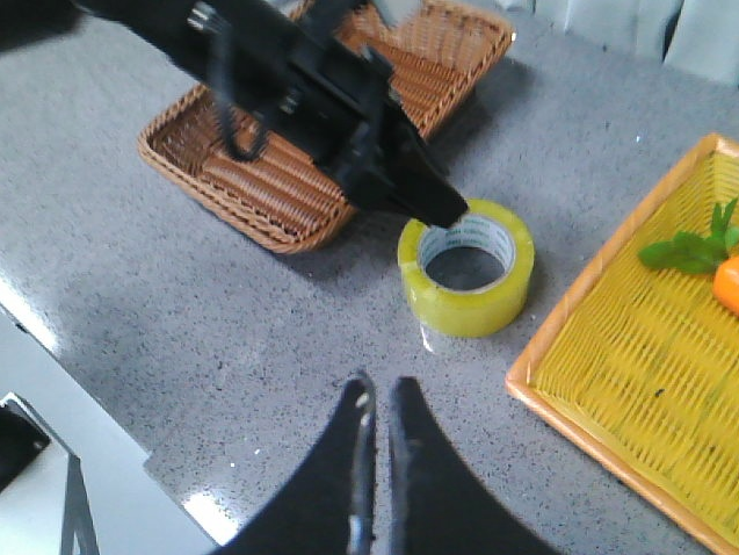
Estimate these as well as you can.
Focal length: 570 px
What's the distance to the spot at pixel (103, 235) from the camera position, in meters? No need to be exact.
Roughly 0.60 m from the viewpoint.
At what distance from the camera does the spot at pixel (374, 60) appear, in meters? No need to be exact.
The depth is 0.32 m.
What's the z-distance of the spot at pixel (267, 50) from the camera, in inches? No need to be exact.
The depth is 11 in.
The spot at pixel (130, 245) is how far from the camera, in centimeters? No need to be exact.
It's 58 cm away.
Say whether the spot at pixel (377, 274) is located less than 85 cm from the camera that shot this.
yes
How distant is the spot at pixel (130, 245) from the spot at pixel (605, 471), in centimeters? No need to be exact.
Around 48 cm.
